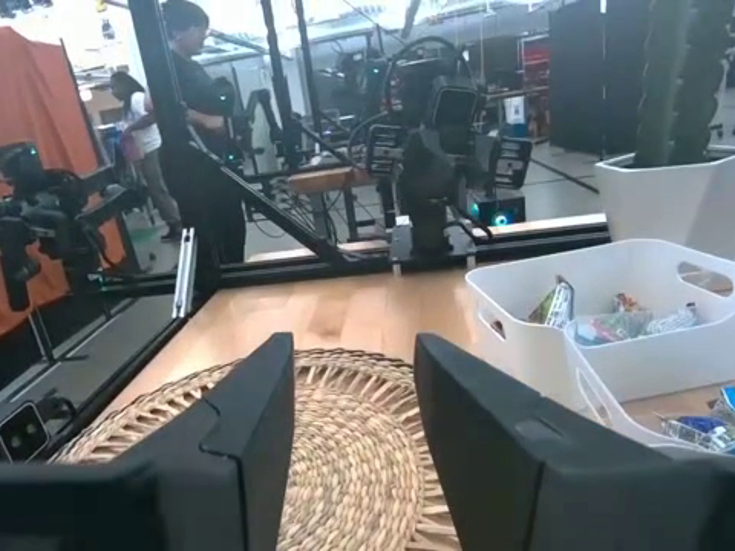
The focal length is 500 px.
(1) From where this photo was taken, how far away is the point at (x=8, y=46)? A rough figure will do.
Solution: Its depth is about 74 inches.
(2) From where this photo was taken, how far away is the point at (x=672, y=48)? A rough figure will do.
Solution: Its depth is about 21 inches.
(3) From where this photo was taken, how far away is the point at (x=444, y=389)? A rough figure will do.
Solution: Its depth is about 4 inches.
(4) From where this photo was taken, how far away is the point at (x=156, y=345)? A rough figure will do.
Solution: Its depth is about 24 inches.
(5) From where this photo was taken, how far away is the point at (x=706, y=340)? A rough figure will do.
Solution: Its depth is about 16 inches.
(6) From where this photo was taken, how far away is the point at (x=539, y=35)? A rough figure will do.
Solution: Its depth is about 154 inches.
